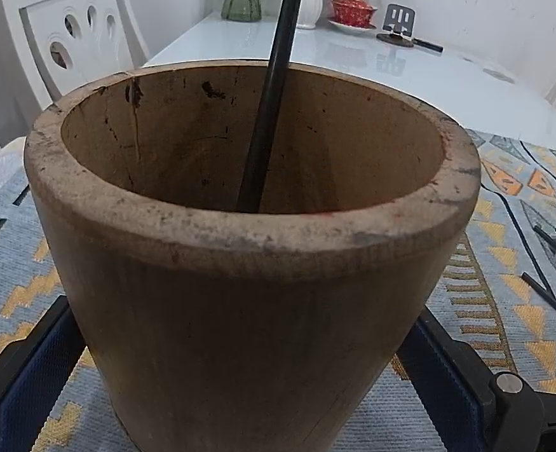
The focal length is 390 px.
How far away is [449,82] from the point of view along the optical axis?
2.018 feet

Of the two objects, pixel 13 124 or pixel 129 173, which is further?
pixel 13 124

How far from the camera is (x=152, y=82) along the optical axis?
10.1 centimetres

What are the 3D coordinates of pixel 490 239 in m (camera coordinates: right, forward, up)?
(0.155, 0.254, -0.013)

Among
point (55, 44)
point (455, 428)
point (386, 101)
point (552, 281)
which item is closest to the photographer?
point (455, 428)

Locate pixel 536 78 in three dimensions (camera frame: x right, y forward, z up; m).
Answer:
(0.734, 0.859, 0.382)

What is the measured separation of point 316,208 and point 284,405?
0.233ft

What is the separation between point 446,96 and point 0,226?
589mm

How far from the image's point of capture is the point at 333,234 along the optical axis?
4.6cm

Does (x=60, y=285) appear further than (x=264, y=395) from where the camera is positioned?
Yes

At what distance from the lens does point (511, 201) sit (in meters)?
0.294

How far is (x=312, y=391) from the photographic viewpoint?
67mm

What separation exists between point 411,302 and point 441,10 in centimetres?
103.5

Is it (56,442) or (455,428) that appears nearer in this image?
(455,428)

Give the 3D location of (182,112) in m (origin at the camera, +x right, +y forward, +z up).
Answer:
(-0.028, 0.111, 0.034)

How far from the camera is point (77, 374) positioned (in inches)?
5.64

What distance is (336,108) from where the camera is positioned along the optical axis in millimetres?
108

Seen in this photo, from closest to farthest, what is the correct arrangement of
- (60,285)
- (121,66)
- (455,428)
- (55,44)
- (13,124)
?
(455,428)
(60,285)
(55,44)
(121,66)
(13,124)

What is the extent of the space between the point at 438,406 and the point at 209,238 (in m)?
0.075

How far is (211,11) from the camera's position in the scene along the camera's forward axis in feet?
2.623

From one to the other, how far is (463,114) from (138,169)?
0.501 m

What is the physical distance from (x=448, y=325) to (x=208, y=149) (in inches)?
6.17

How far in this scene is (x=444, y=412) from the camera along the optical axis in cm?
8.0
